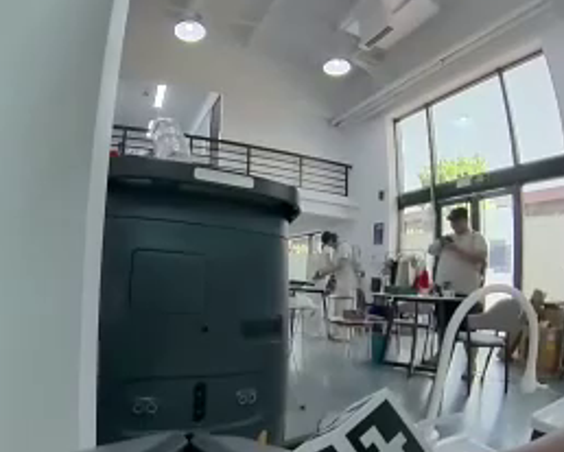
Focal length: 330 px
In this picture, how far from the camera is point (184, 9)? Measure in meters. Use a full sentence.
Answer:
The estimated depth of point (184, 9) from the camera is 5.02 m.
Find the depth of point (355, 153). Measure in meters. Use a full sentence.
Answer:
Looking through the camera, point (355, 153) is about 7.32 m away.
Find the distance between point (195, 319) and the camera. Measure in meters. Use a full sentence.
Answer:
Relative to the camera, point (195, 319) sits at a depth of 0.61 m.
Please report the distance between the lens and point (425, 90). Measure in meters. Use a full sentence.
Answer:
By my estimate, point (425, 90) is 5.87 m from the camera.
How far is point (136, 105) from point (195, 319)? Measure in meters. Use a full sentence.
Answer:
Taking depth into account, point (136, 105) and point (195, 319) are 6.26 m apart.
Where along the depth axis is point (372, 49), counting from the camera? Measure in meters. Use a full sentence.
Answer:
Looking through the camera, point (372, 49) is about 5.94 m away.
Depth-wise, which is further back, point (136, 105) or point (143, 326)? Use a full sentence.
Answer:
Depth comparison of point (136, 105) and point (143, 326): the farther is point (136, 105).
